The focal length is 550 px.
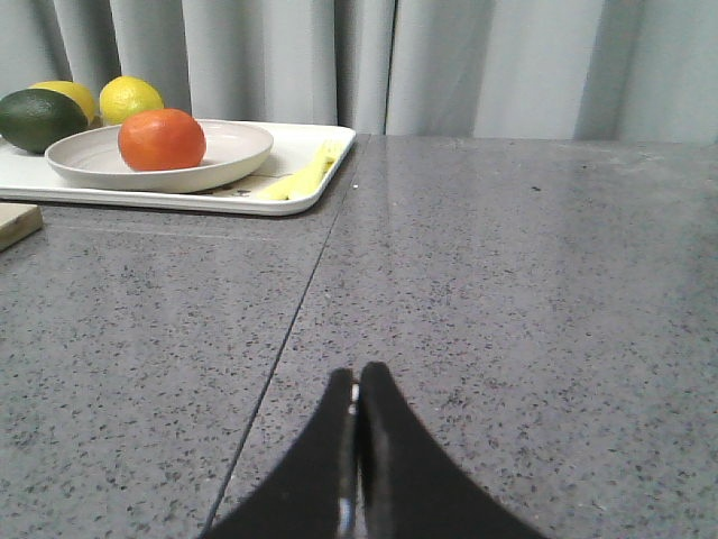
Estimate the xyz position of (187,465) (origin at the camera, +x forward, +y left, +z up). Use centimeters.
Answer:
(20.9, 6.3, -7.8)

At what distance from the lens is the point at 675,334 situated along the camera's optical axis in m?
0.29

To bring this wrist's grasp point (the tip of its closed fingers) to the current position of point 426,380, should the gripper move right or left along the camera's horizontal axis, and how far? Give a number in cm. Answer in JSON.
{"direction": "right", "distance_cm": 3.0}

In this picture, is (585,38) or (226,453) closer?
(226,453)

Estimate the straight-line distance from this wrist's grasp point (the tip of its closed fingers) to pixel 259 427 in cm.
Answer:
12.4

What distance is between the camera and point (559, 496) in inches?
7.75

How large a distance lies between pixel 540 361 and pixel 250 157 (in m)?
0.31

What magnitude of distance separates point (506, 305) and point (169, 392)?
0.604 ft

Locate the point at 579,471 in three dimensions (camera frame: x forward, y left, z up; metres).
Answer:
(0.207, -0.083, -0.080)

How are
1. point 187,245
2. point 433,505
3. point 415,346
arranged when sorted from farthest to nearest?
point 187,245 → point 415,346 → point 433,505

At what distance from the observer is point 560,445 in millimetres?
219

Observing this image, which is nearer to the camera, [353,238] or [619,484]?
[619,484]

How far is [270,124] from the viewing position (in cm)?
66.8

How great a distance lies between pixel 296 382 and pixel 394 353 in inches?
2.01

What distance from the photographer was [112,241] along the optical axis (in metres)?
0.39

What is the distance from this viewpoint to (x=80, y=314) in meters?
0.30

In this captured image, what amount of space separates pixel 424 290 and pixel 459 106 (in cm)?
42.4

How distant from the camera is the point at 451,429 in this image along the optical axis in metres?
0.23

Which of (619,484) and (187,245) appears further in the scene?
(187,245)

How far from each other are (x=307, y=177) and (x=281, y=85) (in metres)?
0.26

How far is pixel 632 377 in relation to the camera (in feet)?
0.84

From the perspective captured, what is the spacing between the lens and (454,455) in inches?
8.40

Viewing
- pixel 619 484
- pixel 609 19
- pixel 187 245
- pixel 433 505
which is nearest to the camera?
pixel 433 505

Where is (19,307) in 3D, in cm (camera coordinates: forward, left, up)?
(30.8, 18.6, -2.8)

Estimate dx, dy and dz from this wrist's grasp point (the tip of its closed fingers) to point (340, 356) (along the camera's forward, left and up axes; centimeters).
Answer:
(15.4, 1.0, -1.7)

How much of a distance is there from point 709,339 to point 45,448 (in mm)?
311

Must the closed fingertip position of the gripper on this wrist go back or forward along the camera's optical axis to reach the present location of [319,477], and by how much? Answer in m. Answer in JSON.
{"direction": "back", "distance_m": 0.043}
